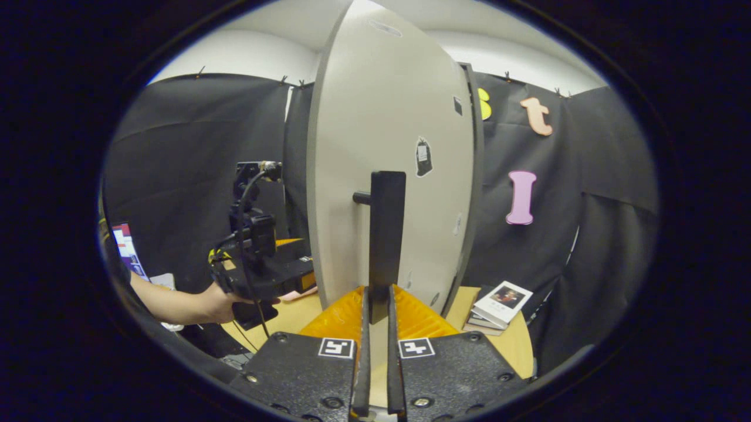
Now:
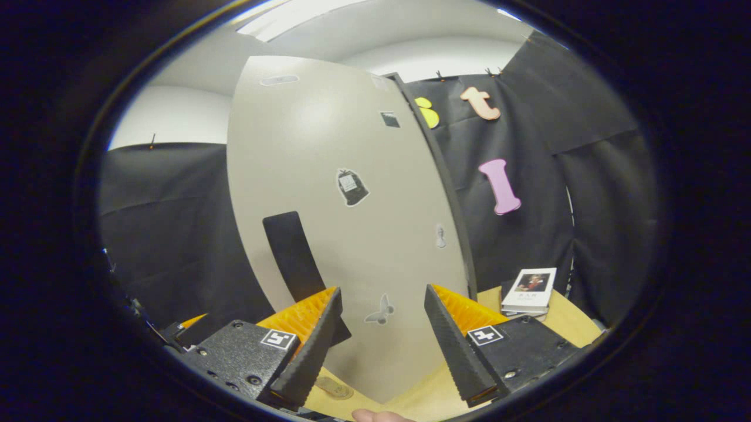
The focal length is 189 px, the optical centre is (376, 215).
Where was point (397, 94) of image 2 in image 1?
[464, 83]
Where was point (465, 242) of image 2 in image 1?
[468, 237]
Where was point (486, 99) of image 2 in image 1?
[543, 114]
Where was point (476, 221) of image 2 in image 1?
[486, 221]
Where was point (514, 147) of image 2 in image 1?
[550, 169]
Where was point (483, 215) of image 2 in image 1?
[494, 218]
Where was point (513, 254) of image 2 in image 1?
[504, 263]
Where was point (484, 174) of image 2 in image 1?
[511, 181]
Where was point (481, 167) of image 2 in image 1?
[511, 174]
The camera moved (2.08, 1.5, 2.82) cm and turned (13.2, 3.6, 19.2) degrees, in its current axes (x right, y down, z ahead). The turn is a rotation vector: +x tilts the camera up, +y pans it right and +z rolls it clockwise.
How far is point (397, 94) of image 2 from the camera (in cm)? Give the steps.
Match in image 1: (464, 83)
Lens distortion: too large to triangulate
Estimated depth ≈ 36.2 cm
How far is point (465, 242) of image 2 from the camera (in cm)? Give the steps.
Match in image 1: (468, 237)
Lens distortion: too large to triangulate
Estimated depth ≈ 37.8 cm
